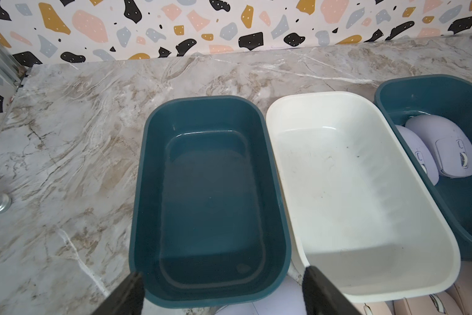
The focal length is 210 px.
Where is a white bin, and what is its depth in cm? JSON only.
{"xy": [370, 228], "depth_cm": 27.6}
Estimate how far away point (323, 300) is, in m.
0.07
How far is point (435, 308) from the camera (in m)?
0.21
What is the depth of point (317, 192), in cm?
30.1
